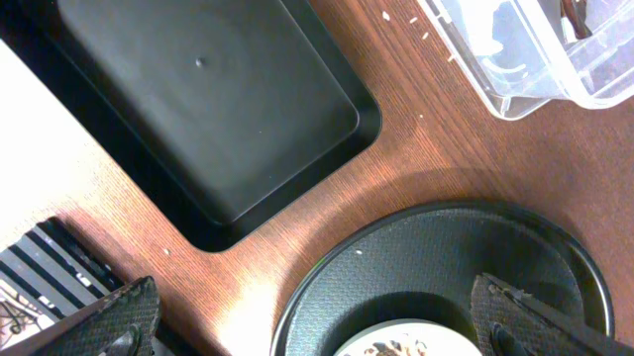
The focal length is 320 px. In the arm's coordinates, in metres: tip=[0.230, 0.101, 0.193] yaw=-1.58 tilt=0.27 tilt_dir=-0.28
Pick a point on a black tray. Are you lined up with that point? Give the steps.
Black tray: at (210, 85)
Going straight down, the gripper lands at: (300, 172)
Gap right in the picture: about -0.079 m
Gap up in the picture: about 0.075 m
Picture right, in the arm's axes = (cos(yaw), sin(yaw)) = (cos(-1.58), sin(-1.58)) = (-0.009, -1.000)
Picture up, in the arm's axes = (-sin(yaw), cos(yaw)) = (1.000, -0.009)
Move = gap right * picture right + gap up * picture up = -0.079 * (-0.009, -1.000) + 0.075 * (1.000, -0.009) = (0.076, 0.078) m
New position = tip + move = (0.230, 0.101) + (0.076, 0.078) = (0.306, 0.179) m
Distance to move = sqrt(0.076^2 + 0.078^2) = 0.109 m
Lined up (within 0.02 m)? 0.109 >= 0.02, so no
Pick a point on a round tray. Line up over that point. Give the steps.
Round tray: at (397, 273)
Going straight down, the gripper lands at: (300, 172)
Gap right in the picture: about 0.099 m
Gap up in the picture: about -0.105 m
Picture right, in the arm's axes = (cos(yaw), sin(yaw)) = (cos(-1.58), sin(-1.58)) = (-0.009, -1.000)
Picture up, in the arm's axes = (-sin(yaw), cos(yaw)) = (1.000, -0.009)
Move = gap right * picture right + gap up * picture up = 0.099 * (-0.009, -1.000) + (-0.105) * (1.000, -0.009) = (-0.106, -0.098) m
New position = tip + move = (0.230, 0.101) + (-0.106, -0.098) = (0.124, 0.003) m
Distance to move = sqrt((-0.106)^2 + (-0.098)^2) = 0.144 m
Already lined up (within 0.02 m)? 0.144 >= 0.02, so no
